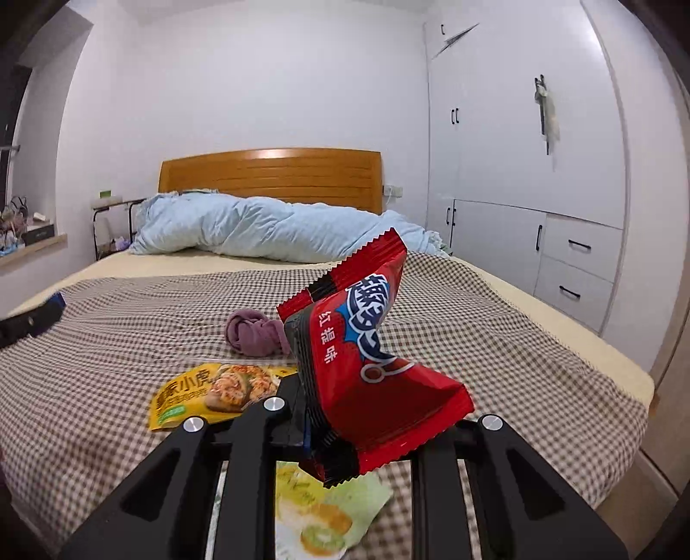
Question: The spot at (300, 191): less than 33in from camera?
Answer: no

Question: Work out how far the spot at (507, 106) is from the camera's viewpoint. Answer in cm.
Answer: 98.2

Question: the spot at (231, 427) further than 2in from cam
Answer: yes

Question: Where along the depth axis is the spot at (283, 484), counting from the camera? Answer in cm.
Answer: 16.5

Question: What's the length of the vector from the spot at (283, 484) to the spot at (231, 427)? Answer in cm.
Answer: 15.0

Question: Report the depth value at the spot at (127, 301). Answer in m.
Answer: 0.523

